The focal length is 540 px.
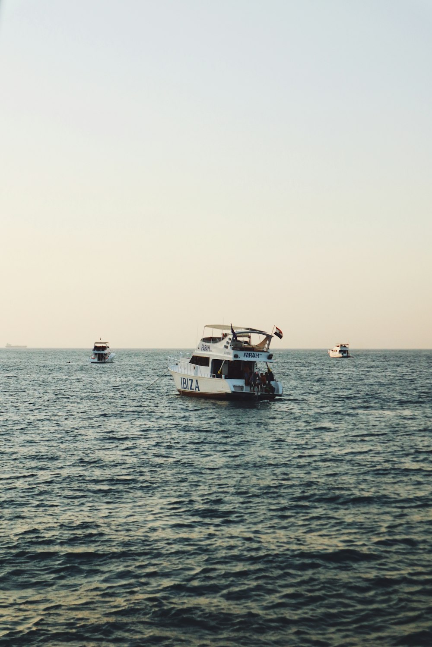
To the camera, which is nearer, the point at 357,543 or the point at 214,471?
the point at 357,543

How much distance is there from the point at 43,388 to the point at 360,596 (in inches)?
2422

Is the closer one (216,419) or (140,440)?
(140,440)

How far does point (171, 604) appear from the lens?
11859 millimetres

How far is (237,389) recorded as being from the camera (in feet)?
148

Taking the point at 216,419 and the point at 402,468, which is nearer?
the point at 402,468

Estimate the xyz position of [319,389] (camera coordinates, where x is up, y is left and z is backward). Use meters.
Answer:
(-8.20, -12.80, -67.19)

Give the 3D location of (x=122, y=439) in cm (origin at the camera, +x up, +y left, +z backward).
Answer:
(-689, 555, -3225)

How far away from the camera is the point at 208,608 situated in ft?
38.3

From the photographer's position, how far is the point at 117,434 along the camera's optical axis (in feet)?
111

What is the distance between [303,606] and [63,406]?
40.1 meters

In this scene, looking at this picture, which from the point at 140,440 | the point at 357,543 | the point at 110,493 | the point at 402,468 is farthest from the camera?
the point at 140,440

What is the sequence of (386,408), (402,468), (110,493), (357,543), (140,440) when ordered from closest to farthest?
(357,543) < (110,493) < (402,468) < (140,440) < (386,408)

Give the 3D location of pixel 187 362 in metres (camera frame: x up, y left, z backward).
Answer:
(-3.66, 2.62, -50.25)

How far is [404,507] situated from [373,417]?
23797 millimetres

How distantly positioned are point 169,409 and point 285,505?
2800cm

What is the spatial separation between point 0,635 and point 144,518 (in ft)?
22.8

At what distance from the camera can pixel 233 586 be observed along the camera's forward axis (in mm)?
12688

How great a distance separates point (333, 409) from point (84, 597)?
3645cm

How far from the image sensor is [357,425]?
37.4 m

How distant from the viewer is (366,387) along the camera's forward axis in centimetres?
7031

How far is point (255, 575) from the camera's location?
521 inches

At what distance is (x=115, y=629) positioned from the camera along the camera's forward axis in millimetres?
10836
